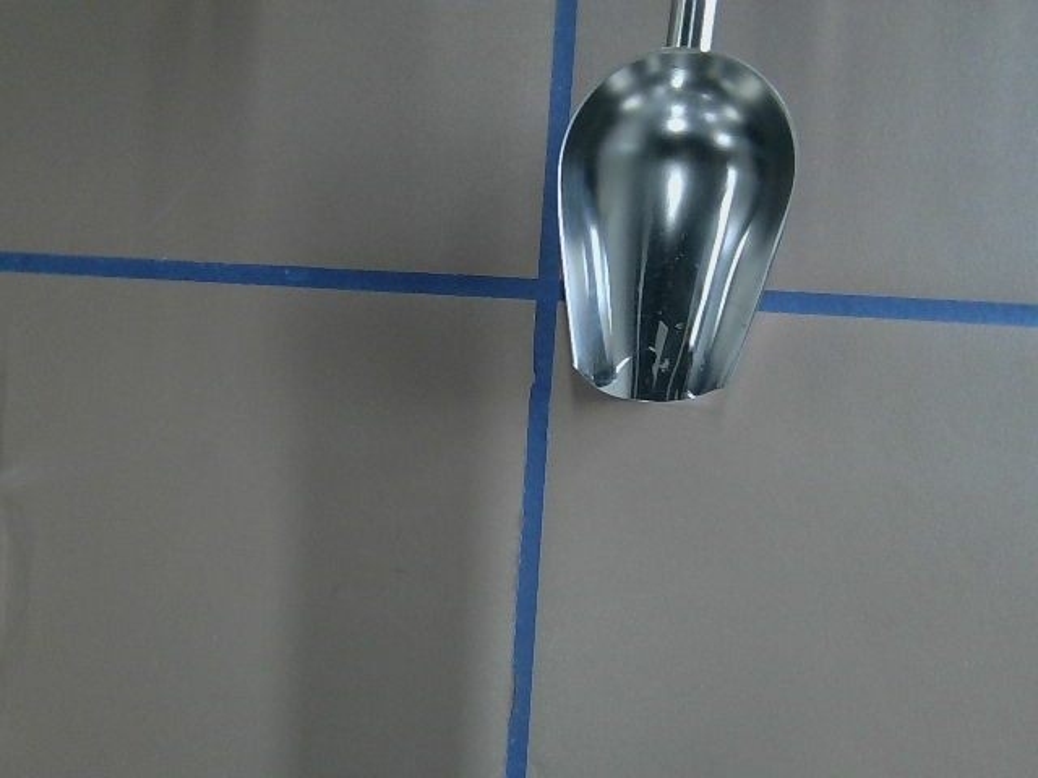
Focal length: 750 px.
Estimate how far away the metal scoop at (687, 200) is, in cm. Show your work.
Real size ≈ 9.5 cm
Edge pixels: (558, 200), (789, 200)
Apparent size = 789 − 558 = 231 px
Depth = focal length × real size ÷ apparent size = 750 × 9.5 ÷ 231 = 30.8 cm
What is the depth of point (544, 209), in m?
0.354
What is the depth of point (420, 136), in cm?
35.8
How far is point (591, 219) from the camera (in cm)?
32.2
